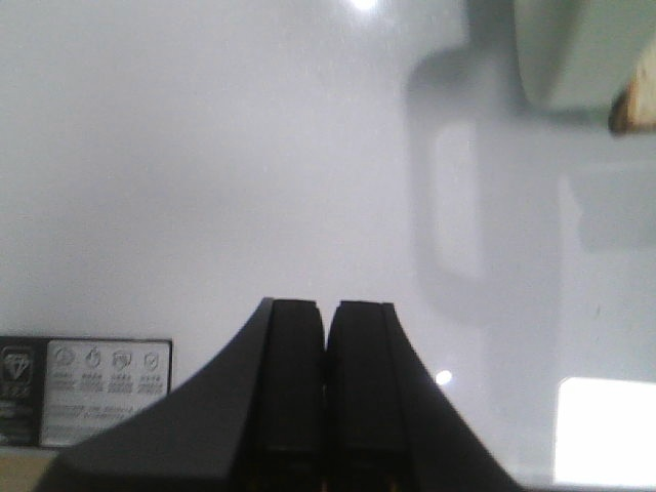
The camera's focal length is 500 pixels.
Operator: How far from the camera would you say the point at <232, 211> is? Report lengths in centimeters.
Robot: The point at <232, 211> sits about 34.1 centimetres away.
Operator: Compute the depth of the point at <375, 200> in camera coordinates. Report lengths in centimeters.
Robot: Estimated at 33.0 centimetres.
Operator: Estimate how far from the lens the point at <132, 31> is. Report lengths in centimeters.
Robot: Roughly 36.3 centimetres from the viewpoint.
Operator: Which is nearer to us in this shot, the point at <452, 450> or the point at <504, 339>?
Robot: The point at <452, 450> is nearer the lens.
